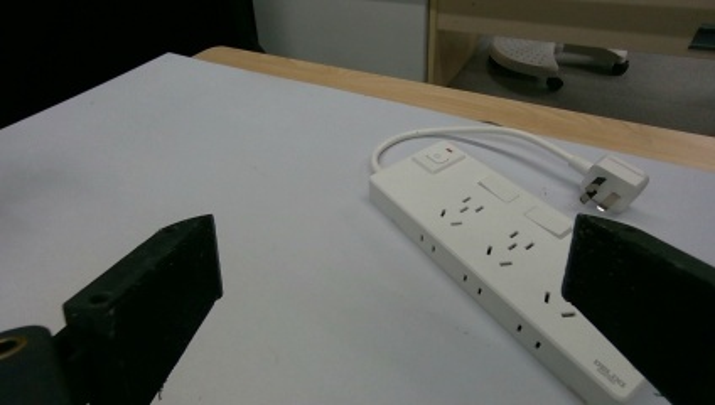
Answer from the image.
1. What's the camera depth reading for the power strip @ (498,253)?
23.8 cm
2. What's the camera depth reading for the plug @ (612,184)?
27.4 cm
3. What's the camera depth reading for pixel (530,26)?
128.1 cm
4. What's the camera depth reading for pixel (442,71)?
164.9 cm
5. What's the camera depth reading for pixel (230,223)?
31.6 cm
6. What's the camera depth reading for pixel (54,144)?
44.4 cm
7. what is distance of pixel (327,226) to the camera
30.2 cm
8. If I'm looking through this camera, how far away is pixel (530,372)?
20.6 cm
